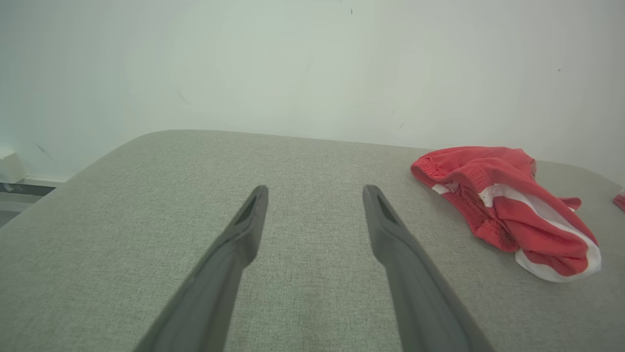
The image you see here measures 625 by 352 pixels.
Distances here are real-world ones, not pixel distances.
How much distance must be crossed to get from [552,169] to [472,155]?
319 mm

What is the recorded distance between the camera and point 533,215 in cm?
21.8

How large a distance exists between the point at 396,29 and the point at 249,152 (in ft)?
1.492

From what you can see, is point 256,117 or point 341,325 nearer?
point 341,325

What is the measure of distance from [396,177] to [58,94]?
0.882 m

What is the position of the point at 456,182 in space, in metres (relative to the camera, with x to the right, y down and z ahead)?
(0.191, -0.003, 0.305)

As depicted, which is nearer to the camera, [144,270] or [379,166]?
[144,270]

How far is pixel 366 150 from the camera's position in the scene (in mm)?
444

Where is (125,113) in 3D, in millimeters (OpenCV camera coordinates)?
(-510, -197, 626)

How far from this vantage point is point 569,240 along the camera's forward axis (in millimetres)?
201

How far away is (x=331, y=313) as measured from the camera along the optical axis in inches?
7.30

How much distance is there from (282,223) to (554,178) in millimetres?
509

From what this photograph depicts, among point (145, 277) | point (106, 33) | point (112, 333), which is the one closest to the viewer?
point (112, 333)

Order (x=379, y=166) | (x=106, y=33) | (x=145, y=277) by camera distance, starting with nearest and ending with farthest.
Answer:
(x=145, y=277)
(x=379, y=166)
(x=106, y=33)

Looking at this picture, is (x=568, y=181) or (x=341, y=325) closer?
(x=341, y=325)

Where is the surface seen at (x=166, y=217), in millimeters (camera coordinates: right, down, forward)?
(-156, 35, 250)

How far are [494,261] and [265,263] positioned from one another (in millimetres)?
235

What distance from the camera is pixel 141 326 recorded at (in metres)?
0.167

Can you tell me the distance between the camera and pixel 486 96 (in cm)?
61.0

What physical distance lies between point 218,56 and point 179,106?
0.171 metres

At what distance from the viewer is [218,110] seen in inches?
24.57

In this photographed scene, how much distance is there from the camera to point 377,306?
0.192 meters

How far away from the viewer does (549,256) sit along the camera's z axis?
8.23 inches
